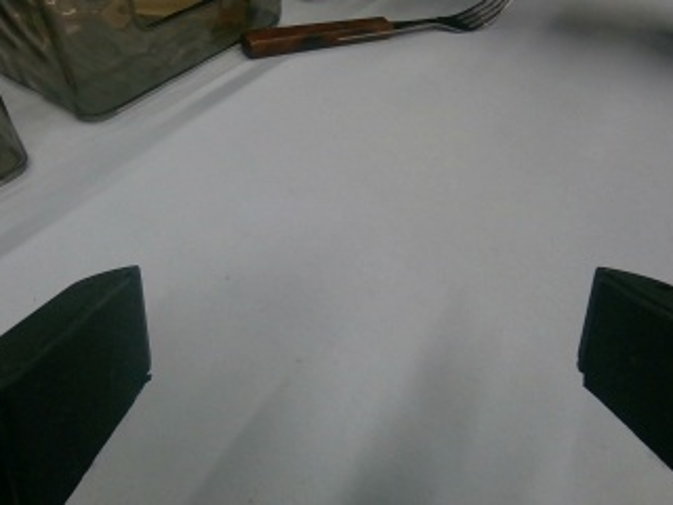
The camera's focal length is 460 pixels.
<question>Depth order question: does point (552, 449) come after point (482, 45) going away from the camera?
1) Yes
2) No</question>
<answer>2)</answer>
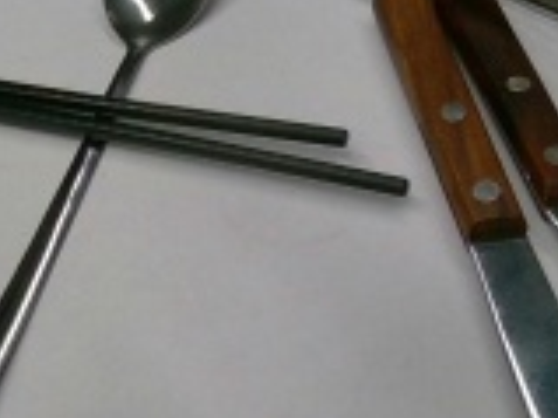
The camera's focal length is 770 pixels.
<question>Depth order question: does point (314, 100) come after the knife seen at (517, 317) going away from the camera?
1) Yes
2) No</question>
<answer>1)</answer>
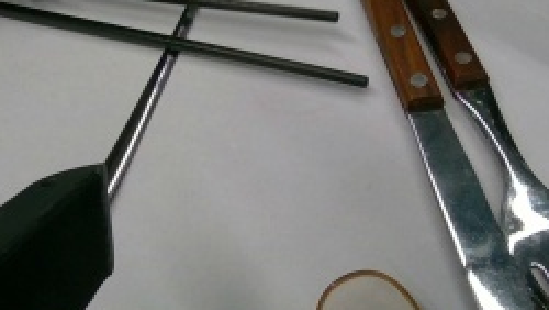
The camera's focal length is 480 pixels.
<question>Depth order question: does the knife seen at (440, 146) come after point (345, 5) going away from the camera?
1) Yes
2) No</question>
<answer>2)</answer>
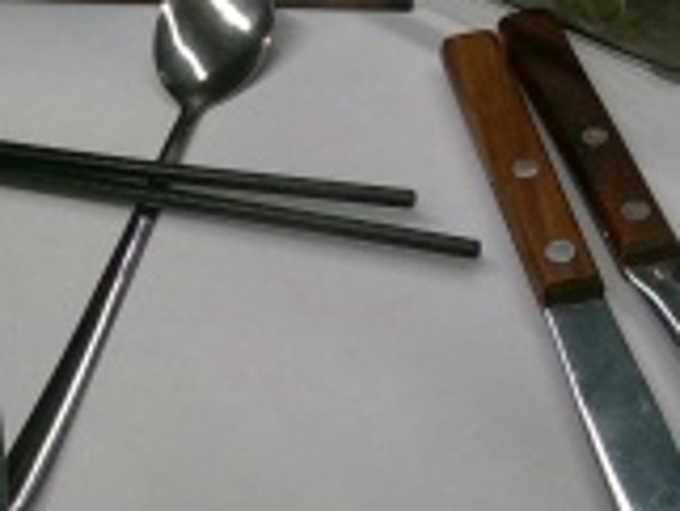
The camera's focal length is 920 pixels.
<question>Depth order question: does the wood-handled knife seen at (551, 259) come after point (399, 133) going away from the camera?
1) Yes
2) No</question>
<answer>2)</answer>
